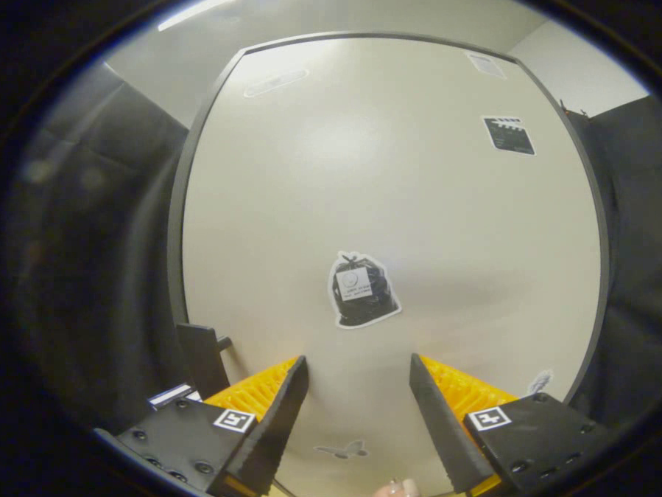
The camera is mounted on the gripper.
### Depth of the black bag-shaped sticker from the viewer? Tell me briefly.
142mm from the camera.

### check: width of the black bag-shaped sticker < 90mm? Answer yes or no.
Yes.

